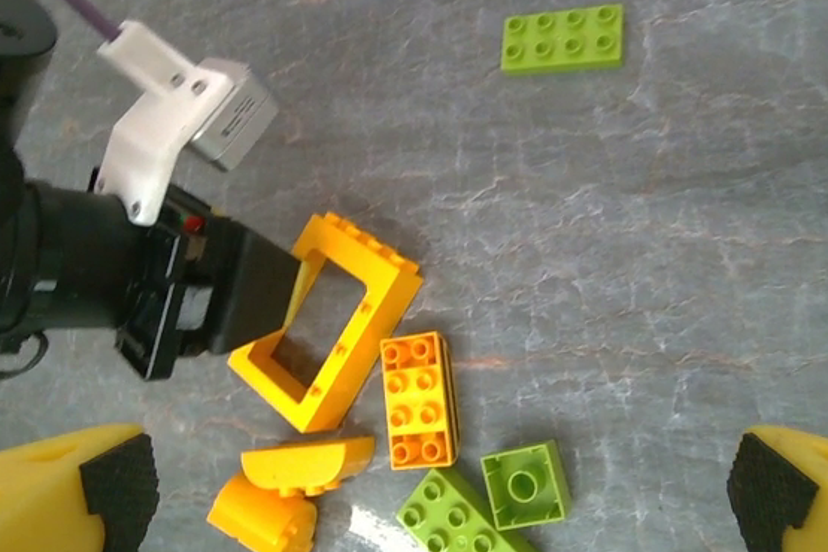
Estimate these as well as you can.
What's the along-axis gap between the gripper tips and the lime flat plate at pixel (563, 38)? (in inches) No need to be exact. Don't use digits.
ten inches
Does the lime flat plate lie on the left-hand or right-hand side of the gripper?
right
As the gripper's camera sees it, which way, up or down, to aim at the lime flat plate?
up
